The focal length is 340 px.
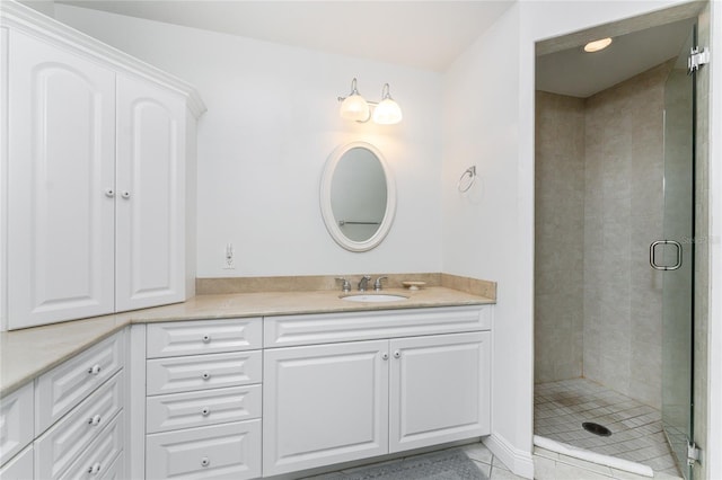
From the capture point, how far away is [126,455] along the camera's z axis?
1.48m

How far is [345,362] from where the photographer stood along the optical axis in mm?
1773

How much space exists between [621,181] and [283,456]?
3060mm

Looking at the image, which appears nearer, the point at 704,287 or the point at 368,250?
the point at 704,287

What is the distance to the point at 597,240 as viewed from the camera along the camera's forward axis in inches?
113

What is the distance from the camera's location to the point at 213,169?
7.07 ft

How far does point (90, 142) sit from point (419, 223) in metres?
1.97

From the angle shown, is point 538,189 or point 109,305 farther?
point 538,189

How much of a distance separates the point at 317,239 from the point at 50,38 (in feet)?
5.18

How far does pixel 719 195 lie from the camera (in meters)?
1.39

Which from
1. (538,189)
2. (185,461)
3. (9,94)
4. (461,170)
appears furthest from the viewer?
(538,189)

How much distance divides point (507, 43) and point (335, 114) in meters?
1.12

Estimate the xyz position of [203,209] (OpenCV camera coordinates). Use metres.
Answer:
(-0.98, -0.19, 2.13)

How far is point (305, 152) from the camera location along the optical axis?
7.64 feet

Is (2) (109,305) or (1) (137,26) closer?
(2) (109,305)

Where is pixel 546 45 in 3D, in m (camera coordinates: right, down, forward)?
(0.97, -1.02, 1.80)

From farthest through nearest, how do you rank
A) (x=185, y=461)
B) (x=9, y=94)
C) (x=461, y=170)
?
(x=461, y=170) > (x=185, y=461) > (x=9, y=94)

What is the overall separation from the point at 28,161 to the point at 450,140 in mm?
2317

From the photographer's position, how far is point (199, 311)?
5.37ft

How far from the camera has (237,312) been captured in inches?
63.4

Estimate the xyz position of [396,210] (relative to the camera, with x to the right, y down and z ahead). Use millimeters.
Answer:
(262, -220, 2529)

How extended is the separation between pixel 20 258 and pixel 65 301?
0.76ft

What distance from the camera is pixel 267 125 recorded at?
2.26 metres
